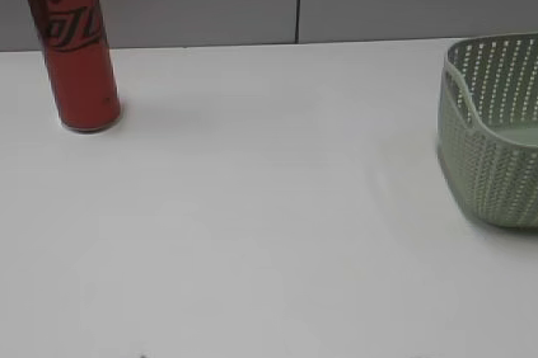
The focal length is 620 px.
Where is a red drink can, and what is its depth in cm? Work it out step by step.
Position in the image: (71, 42)
Endpoints: (43, 48), (106, 35)
Size in pixels = sqrt((106 - 43)**2 + (48 - 35)**2) = 64 px
Physical size ~ 5.1 cm
Depth = focal length * physical size / size in pixels = 620 * 5.1 / 64 = 49.4 cm
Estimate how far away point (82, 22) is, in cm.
49.0
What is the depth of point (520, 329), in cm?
41.1
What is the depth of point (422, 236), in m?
0.467
